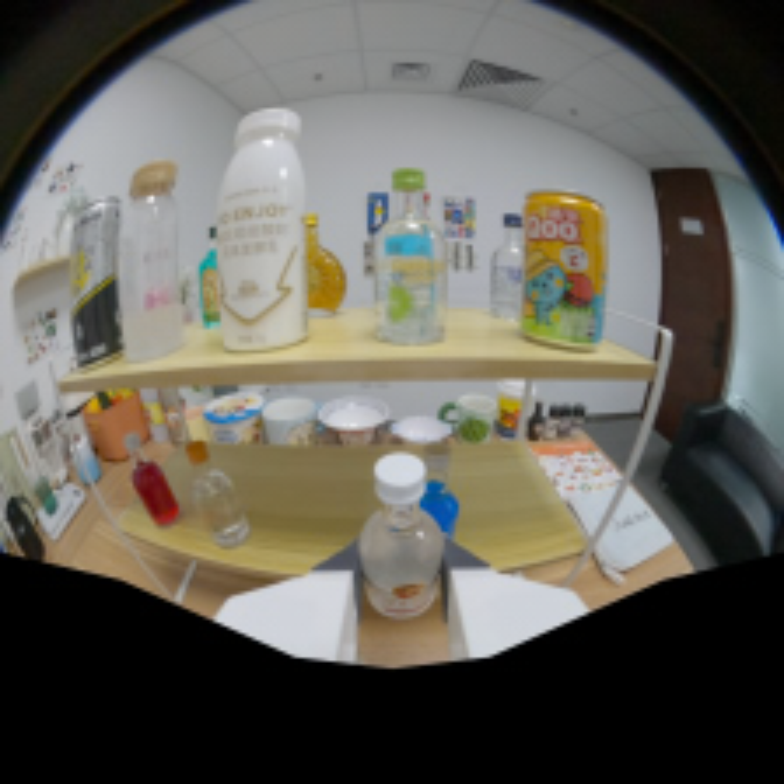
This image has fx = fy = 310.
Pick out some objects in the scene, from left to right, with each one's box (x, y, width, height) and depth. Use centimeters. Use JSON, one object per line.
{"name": "red liquid bottle", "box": [126, 434, 52, 91], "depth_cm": 20.5}
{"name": "clear glass bottle", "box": [186, 441, 62, 105], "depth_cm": 19.9}
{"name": "clear glass bottle", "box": [200, 228, 20, 101], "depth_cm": 22.8}
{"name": "frosted bottle with wooden cap", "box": [217, 108, 91, 242], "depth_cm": 11.9}
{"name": "yellow glass bottle", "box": [304, 214, 42, 101], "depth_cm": 24.6}
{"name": "white bowl", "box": [318, 396, 70, 48], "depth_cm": 66.0}
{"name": "clear glass bottle", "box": [374, 168, 74, 175], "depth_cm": 14.2}
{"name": "white bowl", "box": [392, 416, 60, 28], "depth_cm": 66.7}
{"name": "blue bottle", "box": [420, 480, 38, 59], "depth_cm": 20.1}
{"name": "clear glass bottle", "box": [490, 214, 35, 108], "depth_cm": 23.0}
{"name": "orange soda can", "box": [522, 192, 87, 158], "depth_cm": 13.6}

